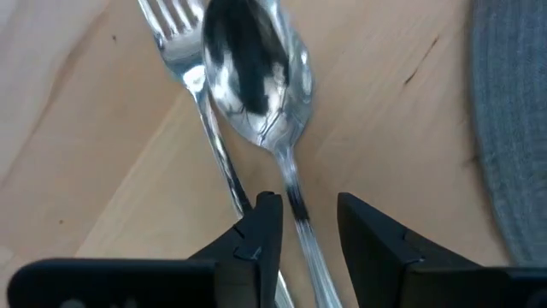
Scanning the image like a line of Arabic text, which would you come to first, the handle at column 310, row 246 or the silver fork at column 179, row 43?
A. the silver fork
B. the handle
B. the handle
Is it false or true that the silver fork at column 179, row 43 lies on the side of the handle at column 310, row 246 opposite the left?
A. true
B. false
B. false
